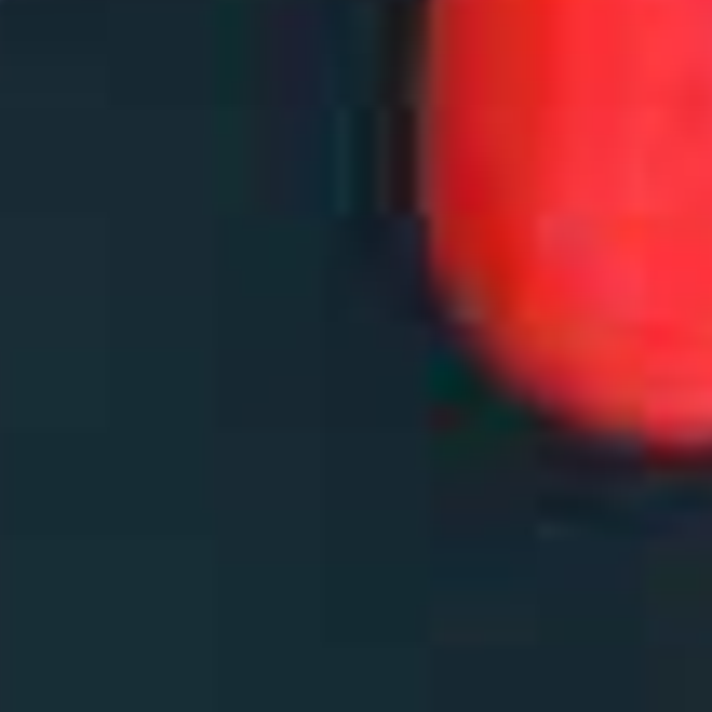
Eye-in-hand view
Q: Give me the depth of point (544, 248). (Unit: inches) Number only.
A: 6.6
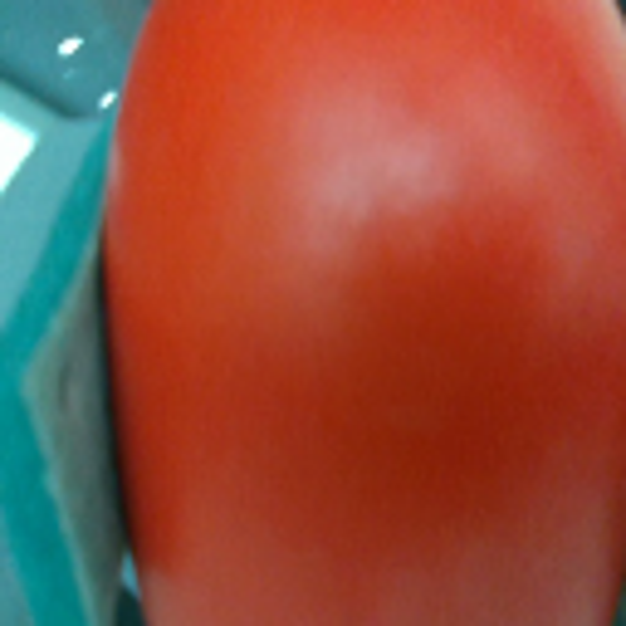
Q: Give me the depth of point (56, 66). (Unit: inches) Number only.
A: 6.9
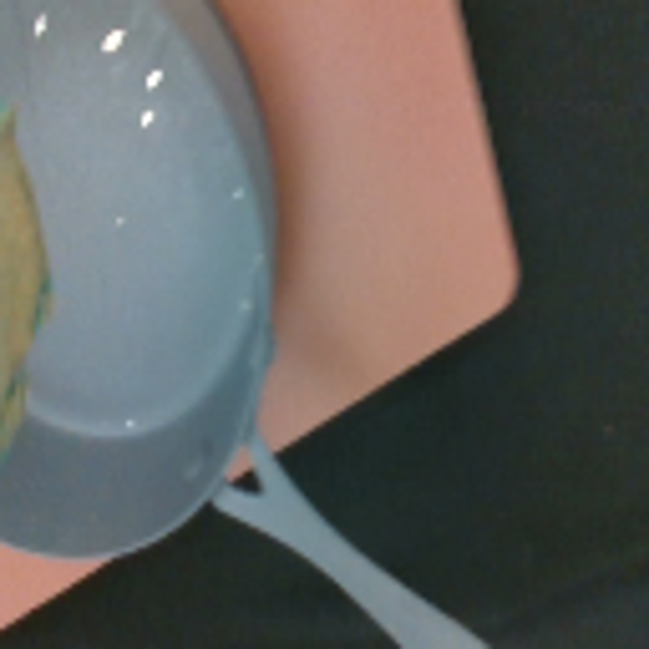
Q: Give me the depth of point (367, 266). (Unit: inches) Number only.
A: 8.2
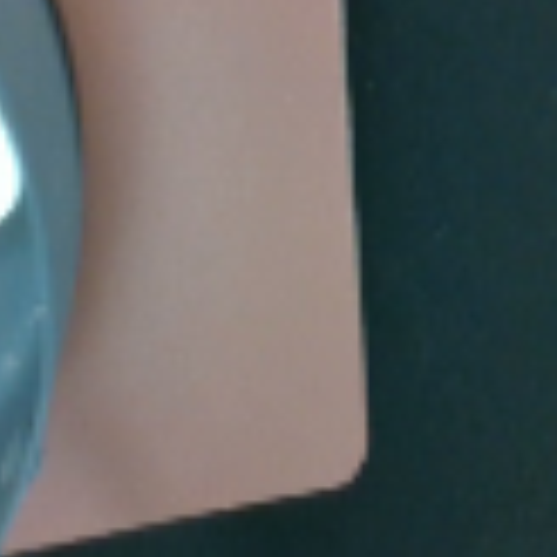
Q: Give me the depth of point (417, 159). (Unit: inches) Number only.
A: 8.5
